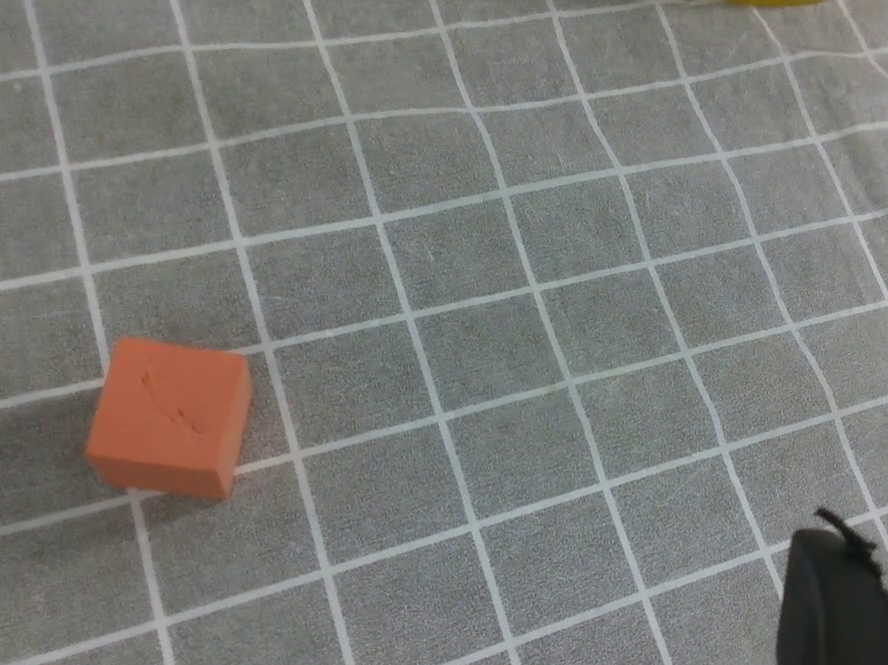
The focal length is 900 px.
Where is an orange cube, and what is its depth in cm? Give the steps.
Pixel: (171, 418)
Edges: (158, 491), (181, 345)
Apparent span = √((181 - 158)² + (491 - 345)²) = 148 px
Real span ≈ 4.4 cm
Depth = focal length · real span / apparent span = 900 · 4.4 / 148 = 26.8 cm
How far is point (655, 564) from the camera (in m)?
0.307
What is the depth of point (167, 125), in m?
0.323
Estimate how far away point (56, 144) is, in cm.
31.0
